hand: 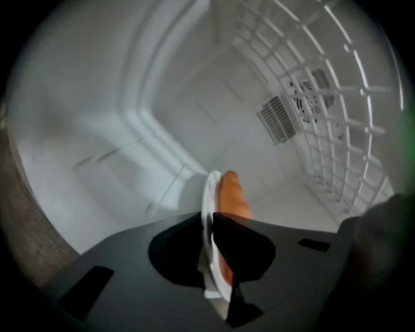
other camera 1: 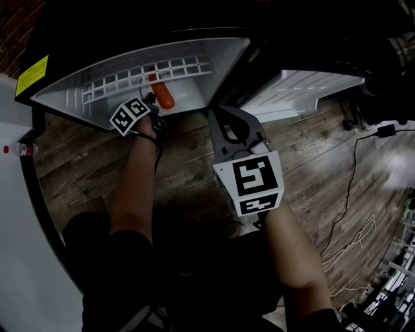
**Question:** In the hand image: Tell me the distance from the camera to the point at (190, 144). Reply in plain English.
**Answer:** 18.2 centimeters or so.

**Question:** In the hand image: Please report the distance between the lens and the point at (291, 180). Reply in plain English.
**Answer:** It's roughly 19.4 centimeters from the lens.

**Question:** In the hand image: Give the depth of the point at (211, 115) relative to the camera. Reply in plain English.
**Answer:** That's 15.7 centimeters.

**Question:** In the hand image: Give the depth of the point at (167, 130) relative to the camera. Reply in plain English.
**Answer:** 17.2 centimeters.

